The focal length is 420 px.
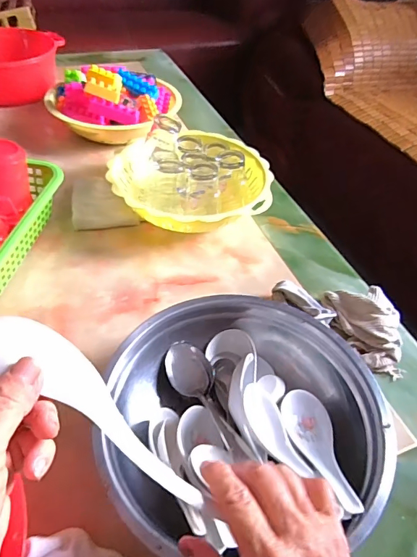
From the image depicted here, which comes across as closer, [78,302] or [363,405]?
[363,405]

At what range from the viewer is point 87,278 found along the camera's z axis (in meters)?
0.566

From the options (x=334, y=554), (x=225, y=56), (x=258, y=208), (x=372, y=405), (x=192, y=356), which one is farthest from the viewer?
(x=225, y=56)

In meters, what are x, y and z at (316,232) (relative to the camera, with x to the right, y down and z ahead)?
(0.171, -0.073, 0.669)

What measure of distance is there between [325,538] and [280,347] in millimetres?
234

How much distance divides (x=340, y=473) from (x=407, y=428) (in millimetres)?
126

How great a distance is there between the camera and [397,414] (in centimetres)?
45.3

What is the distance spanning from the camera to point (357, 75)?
1.226m

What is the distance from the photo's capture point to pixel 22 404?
21.3cm

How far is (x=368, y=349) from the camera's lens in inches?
19.51

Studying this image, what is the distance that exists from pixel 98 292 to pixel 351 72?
3.489 ft

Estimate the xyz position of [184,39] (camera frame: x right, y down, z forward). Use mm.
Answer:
(-91, -899, 1587)

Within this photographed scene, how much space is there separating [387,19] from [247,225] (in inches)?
38.84

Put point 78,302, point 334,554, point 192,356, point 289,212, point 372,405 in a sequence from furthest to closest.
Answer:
point 289,212 → point 78,302 → point 192,356 → point 372,405 → point 334,554

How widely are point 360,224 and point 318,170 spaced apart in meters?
0.220

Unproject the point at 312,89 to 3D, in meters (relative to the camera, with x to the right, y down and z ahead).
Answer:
(0.300, -0.545, 1.218)

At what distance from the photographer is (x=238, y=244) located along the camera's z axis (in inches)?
24.90

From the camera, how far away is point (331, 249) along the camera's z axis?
25.40 inches

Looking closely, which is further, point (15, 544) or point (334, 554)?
point (15, 544)

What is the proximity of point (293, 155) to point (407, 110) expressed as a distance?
1.126ft

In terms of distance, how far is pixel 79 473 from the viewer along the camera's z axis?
408 mm

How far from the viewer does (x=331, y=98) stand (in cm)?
117.9
